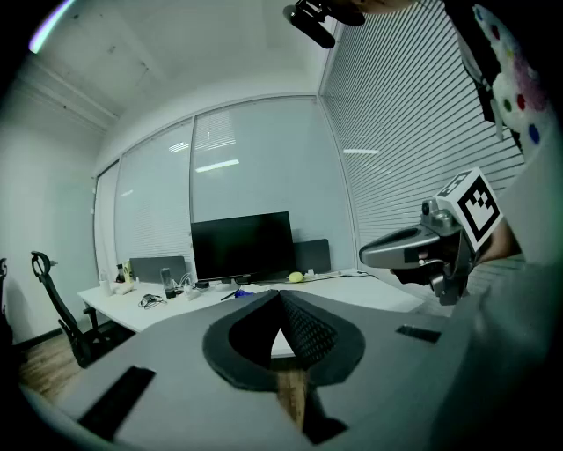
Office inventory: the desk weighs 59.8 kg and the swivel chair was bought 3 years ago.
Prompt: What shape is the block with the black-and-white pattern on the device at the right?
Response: It is shaped like a cube.

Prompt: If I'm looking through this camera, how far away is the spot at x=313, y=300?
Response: Looking through the camera, the spot at x=313, y=300 is about 3.3 in away.

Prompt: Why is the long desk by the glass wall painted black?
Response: It isn't black; the desk is white.

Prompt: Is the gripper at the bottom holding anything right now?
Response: No, nothing clear in its grip.

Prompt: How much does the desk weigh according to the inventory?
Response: 59.8 kg

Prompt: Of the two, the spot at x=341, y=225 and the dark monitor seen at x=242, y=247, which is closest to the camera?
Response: Checking the spot at x=341, y=225 against the dark monitor seen at x=242, y=247, the one with less depth is the dark monitor seen at x=242, y=247.

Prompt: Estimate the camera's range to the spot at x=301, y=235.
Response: From where the picture was taken, the spot at x=301, y=235 is about 38.1 in away.

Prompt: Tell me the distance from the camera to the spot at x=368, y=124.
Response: From the viewpoint of this photo, the spot at x=368, y=124 is 23.1 in away.

